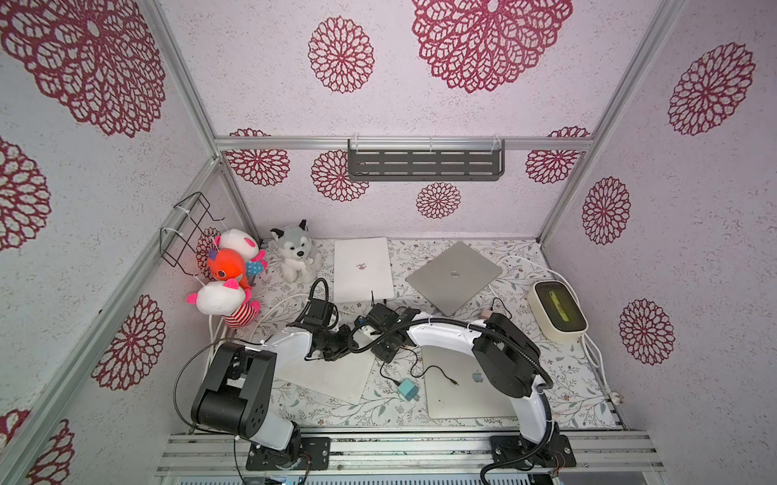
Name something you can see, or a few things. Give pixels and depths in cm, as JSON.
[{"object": "aluminium front rail", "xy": [354, 454], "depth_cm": 76.9}, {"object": "white pink plush top", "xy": [238, 240], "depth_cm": 95.2}]
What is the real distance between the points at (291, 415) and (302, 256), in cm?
47.0
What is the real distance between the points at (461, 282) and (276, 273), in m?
0.689
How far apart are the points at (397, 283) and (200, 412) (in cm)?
73.9
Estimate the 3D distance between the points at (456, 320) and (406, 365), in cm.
36.5
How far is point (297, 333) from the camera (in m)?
0.643
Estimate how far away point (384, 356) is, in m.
0.827
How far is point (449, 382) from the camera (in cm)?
85.9
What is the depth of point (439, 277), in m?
1.114
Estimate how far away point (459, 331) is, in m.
0.573
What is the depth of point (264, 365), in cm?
46.8
